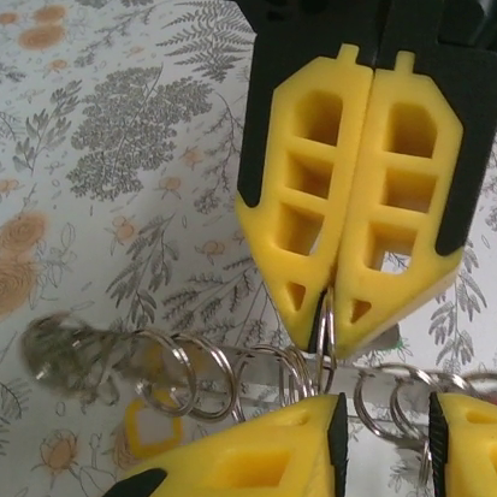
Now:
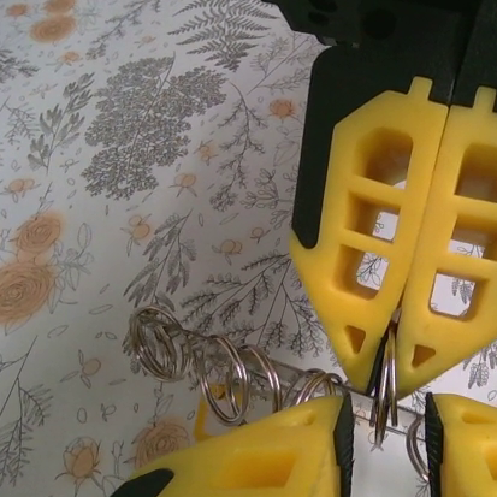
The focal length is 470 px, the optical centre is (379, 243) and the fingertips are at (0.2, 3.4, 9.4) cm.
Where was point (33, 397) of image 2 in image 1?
[11, 391]
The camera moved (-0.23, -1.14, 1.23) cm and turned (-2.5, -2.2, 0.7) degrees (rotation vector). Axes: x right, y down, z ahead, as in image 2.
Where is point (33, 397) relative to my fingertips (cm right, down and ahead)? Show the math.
Same point in image 1: (11, 391)
Lens distortion: small
Corrected for the turn = (11, 391) rotated by (2.5, 2.2, -0.7) degrees = (45, 369)
Parallax in y = 369 - 397 = -28 px
Pixels from centre = 369 - 243 = 126 px
Depth = (focal length * move down - pixels from centre * move ahead) / parallax = (470 * (-1.14) - 126 * 1.23) / (-28) = (-535.8 - 154.98) / (-28) = -690.78 / (-28) = 24.7 cm
Right of the camera ≈ -18.5 cm
Down from the camera ≈ 8.2 cm
From the fingertips = (right, down, depth) - fingertips = (-18.5, 8.2, 24.7) - (0.2, 3.4, 9.4) = (-18.7, 4.8, 15.3) cm
Between the fingers? no
